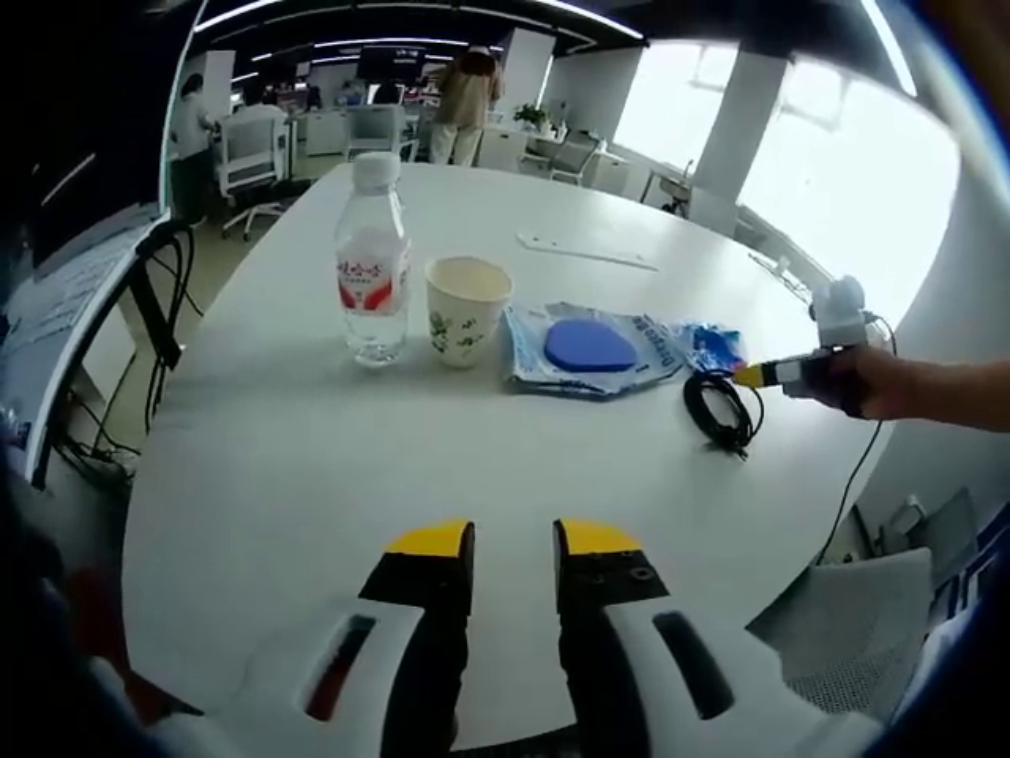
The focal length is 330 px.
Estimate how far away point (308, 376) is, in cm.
25.1
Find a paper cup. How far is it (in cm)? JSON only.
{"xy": [461, 319], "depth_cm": 25.5}
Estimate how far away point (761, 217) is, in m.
2.021
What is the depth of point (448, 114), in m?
1.924
